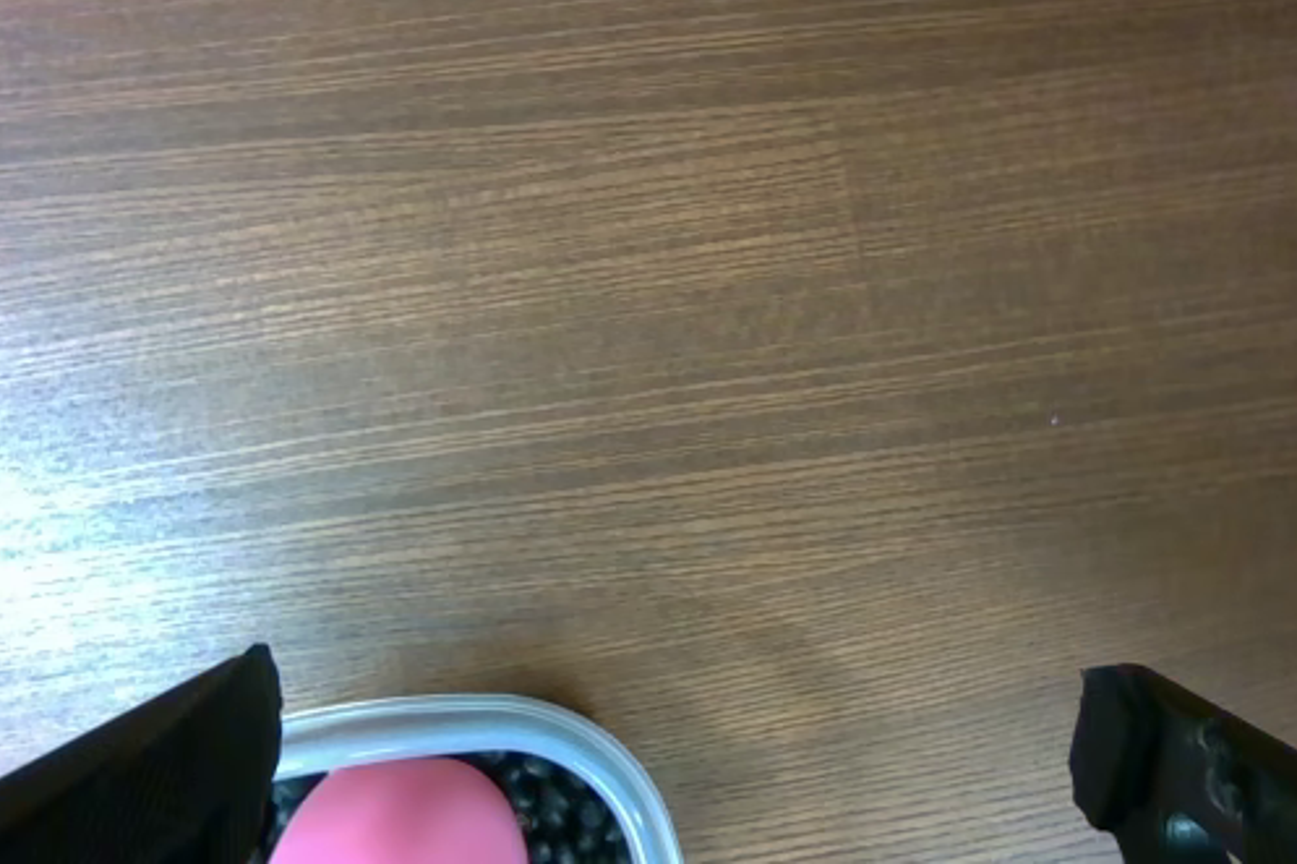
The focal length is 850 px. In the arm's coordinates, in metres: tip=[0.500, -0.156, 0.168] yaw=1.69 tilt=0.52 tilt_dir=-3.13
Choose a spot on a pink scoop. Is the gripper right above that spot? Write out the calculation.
Pink scoop: pixel (405, 810)
Spot straight below the gripper: (659, 549)
Error right in the picture ≈ -0.062 m
Error up in the picture ≈ -0.056 m
Picture right, in the arm's axes = (cos(yaw), sin(yaw)) = (cos(1.69), sin(1.69)) = (-0.119, 0.993)
Picture up, in the arm's axes = (-sin(yaw), cos(yaw)) = (-0.993, -0.119)
Move = error right · picture right + error up · picture up = -0.062 · (-0.119, 0.993) + (-0.056) · (-0.993, -0.119) = (0.063, -0.055) m
Goal = tip + move = (0.500, -0.156) + (0.063, -0.055) = (0.563, -0.211) m
Length of the move = √(0.063² + (-0.055)²) = 0.084 m
Lined up (within 0.02 m)? 0.084 ≥ 0.02, so no
